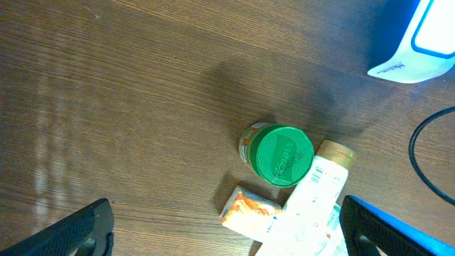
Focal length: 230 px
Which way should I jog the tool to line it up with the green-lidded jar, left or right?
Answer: Right.
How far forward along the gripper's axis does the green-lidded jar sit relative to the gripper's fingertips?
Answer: About 13.9 cm.
